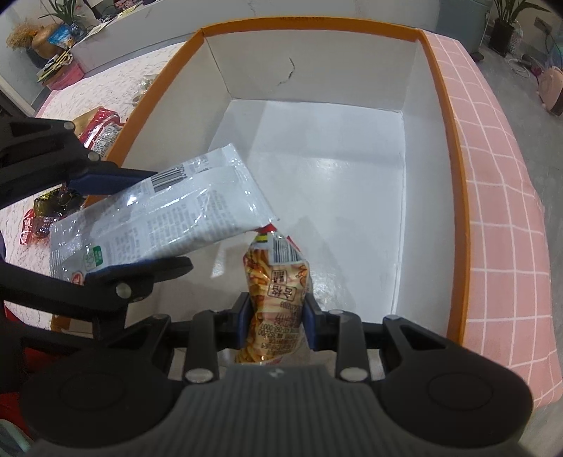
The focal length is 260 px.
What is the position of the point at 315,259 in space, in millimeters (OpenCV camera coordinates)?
(30, 17, 214)

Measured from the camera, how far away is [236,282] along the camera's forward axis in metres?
0.22

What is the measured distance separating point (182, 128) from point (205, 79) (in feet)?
0.21

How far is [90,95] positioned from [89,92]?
1.6 centimetres

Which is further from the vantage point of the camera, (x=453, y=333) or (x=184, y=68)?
(x=184, y=68)

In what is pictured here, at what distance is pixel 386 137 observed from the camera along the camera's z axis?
0.781 feet

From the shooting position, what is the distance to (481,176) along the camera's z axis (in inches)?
8.20

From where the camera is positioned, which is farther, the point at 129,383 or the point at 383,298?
the point at 383,298

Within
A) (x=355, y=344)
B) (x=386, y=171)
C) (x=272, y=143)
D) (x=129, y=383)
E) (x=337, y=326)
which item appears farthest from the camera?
(x=272, y=143)

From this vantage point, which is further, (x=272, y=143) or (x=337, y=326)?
(x=272, y=143)

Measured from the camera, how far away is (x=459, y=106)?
0.786 feet

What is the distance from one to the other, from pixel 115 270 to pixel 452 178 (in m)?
0.17

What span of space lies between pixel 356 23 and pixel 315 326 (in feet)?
0.75

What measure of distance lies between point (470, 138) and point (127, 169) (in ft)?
1.07

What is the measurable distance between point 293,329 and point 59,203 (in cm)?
36.2

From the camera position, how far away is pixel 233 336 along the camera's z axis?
9.6 cm

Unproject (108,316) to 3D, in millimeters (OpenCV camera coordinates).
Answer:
(-71, 33, 91)

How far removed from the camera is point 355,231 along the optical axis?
0.708 ft

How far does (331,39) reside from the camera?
7.18 inches

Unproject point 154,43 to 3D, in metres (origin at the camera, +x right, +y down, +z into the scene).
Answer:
(-0.794, -1.263, 1.214)

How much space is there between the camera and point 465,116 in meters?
0.23

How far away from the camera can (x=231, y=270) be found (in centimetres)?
22.1

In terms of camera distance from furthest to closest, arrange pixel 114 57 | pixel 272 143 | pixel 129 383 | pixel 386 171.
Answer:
pixel 114 57 > pixel 272 143 > pixel 386 171 > pixel 129 383
